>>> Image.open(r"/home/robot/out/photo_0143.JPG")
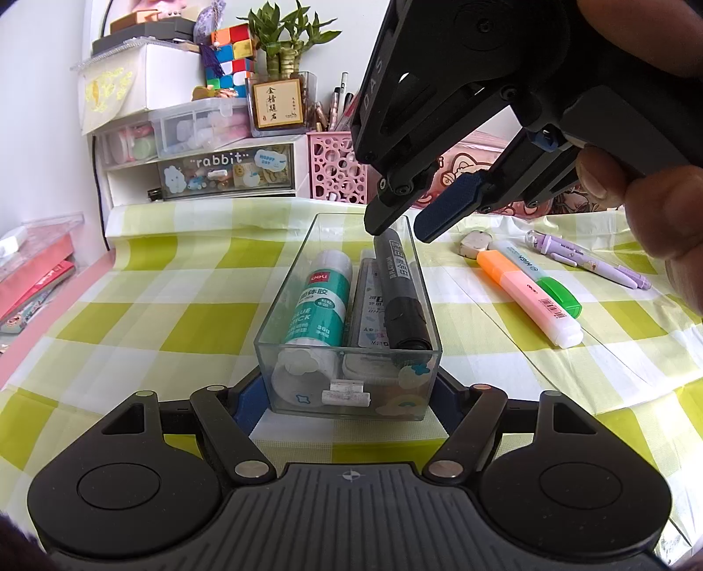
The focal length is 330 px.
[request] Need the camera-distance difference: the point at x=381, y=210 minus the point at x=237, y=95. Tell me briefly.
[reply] Just about -6.8 inches.
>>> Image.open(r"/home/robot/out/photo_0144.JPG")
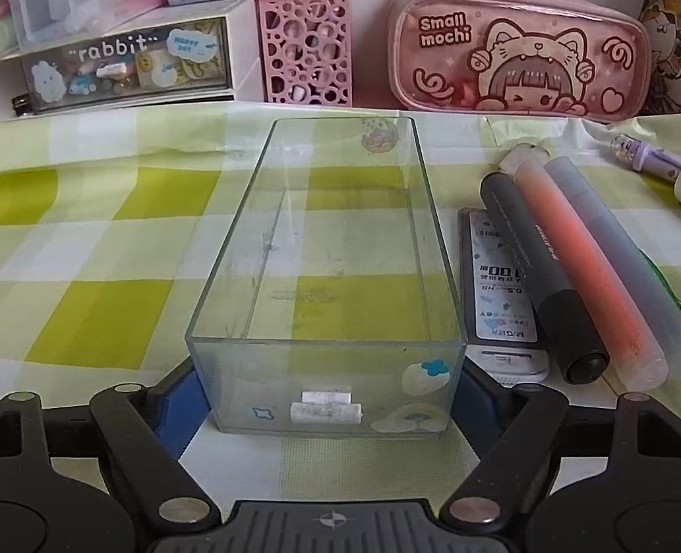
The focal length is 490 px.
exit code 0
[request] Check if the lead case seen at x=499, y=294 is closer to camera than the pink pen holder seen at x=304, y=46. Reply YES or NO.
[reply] YES
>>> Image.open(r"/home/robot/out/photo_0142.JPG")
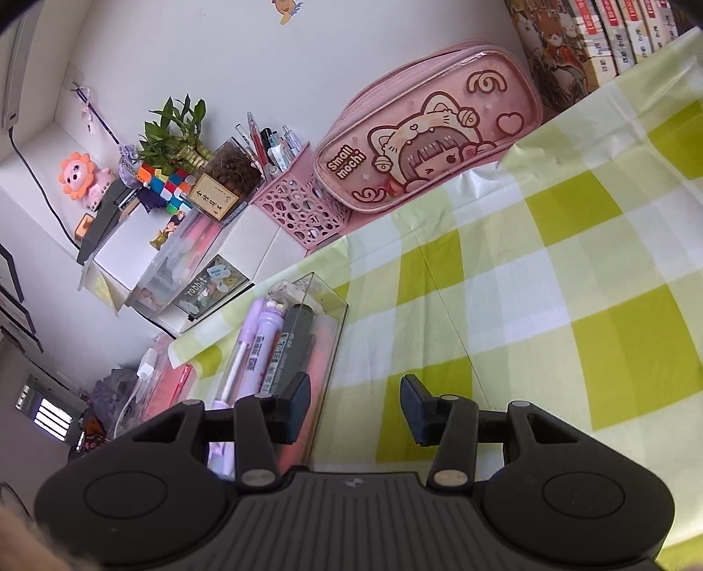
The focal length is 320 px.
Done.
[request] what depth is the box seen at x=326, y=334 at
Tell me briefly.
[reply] About 9.6 inches.
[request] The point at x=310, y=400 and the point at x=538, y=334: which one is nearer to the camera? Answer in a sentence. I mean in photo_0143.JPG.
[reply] The point at x=310, y=400 is nearer the lens.
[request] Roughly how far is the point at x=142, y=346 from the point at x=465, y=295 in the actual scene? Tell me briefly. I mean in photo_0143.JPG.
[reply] approx 8.9 inches
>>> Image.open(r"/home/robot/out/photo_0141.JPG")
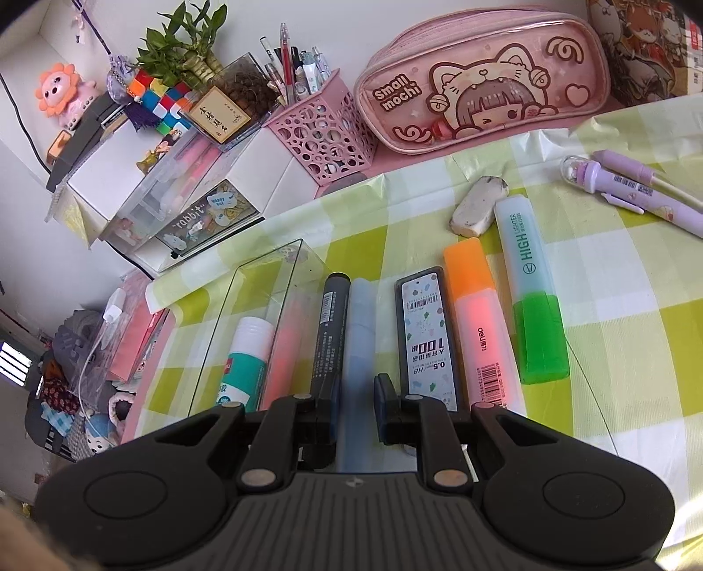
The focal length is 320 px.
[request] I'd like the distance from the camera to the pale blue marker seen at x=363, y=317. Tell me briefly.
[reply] Depth: 7.0 inches.
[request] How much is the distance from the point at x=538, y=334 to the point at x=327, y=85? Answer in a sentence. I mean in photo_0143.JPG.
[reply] I get 15.0 inches.
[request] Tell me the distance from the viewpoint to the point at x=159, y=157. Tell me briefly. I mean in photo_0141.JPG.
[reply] Approximately 10.5 inches.
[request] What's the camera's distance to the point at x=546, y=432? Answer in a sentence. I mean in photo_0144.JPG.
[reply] That's 3.2 inches.
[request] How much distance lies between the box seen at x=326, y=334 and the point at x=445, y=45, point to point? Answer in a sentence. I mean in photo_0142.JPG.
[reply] I'd say 12.0 inches.
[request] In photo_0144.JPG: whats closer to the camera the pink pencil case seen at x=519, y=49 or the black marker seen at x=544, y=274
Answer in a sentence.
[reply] The nearer one is the black marker.
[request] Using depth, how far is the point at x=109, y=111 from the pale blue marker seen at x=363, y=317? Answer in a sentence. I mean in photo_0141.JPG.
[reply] My estimate is 15.7 inches.
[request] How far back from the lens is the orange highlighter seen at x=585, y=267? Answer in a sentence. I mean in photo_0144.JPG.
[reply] It's about 6.7 inches away.
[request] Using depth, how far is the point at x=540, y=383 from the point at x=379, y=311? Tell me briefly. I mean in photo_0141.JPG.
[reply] approx 4.2 inches
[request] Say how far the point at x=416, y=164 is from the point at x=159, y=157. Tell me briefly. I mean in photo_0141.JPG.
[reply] Roughly 10.0 inches in a straight line.
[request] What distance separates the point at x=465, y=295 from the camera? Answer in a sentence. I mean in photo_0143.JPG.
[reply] I'd say 9.1 inches.
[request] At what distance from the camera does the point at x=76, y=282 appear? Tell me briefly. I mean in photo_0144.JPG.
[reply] 8.3 inches from the camera.
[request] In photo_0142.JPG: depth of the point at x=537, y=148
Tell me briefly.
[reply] Somewhere near 7.2 inches.
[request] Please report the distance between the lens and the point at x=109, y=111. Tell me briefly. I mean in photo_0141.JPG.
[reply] 10.4 inches from the camera.
